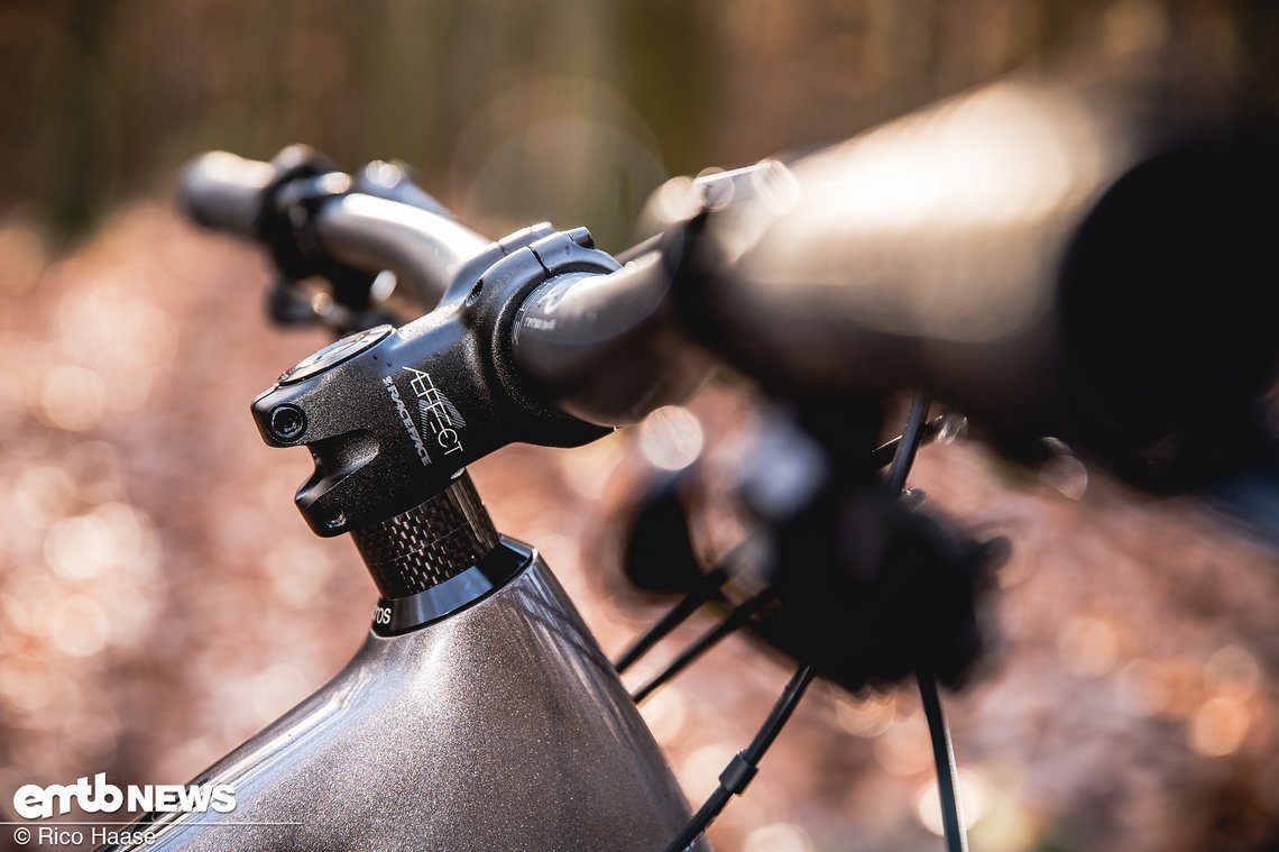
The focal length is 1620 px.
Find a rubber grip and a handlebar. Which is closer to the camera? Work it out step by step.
Rubber grip: at (226, 192), depth ≈ 70.8 cm
Handlebar: at (334, 216), depth ≈ 63.5 cm
Depths: 63.5 < 70.8
Answer: handlebar
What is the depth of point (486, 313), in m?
0.475
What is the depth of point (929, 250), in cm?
31.8
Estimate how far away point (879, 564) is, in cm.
37.4
